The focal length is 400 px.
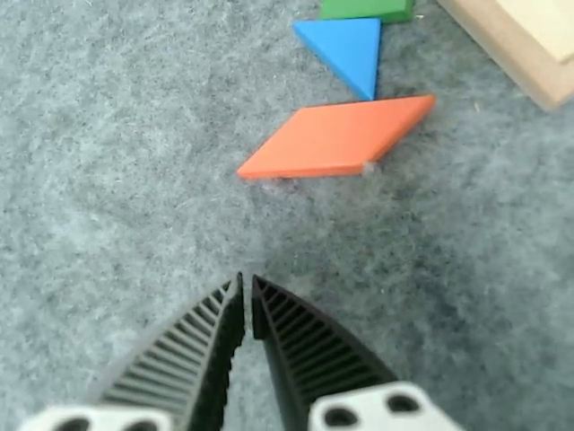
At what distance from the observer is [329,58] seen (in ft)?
0.454

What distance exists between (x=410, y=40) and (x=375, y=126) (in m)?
0.034

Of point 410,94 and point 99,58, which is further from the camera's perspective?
point 99,58

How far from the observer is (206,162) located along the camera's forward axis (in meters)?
0.152

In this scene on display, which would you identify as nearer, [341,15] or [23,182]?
[341,15]

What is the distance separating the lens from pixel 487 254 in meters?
0.124

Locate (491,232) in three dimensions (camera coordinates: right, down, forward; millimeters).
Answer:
(63, 6, 124)

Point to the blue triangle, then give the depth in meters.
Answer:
[346, 49], 0.137 meters

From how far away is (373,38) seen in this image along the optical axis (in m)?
0.135

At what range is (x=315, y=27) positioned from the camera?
0.462ft

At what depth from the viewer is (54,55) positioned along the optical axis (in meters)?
0.179

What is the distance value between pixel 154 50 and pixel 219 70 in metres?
0.031

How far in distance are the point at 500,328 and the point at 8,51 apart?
230 millimetres

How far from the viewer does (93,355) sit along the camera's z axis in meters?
0.154

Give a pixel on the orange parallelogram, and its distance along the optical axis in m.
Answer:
(336, 138), 0.134 m

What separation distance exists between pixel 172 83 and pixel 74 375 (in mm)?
119

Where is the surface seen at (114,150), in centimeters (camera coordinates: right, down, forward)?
(-6.9, -2.5, 16.4)

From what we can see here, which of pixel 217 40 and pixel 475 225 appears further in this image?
pixel 217 40

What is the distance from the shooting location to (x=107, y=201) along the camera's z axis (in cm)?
16.2
